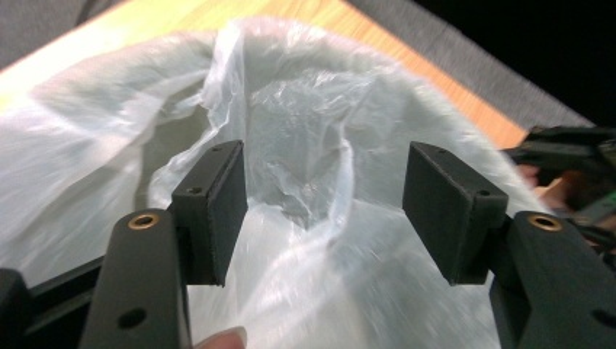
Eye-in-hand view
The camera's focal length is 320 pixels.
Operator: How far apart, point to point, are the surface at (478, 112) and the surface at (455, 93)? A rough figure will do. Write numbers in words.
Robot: Thirty-seven millimetres
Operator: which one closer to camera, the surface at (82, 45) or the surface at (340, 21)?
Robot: The surface at (82, 45)
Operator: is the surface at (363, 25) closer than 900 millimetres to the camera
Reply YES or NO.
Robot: YES
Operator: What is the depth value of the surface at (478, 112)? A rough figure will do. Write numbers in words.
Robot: Three hundred ninety-six millimetres
